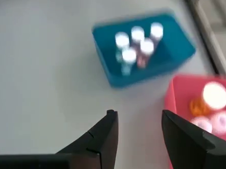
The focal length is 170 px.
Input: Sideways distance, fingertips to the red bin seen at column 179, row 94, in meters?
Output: right by 0.096 m
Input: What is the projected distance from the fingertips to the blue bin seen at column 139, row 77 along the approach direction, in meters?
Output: 0.215 m
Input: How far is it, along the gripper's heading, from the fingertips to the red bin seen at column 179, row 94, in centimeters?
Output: 22.4 cm
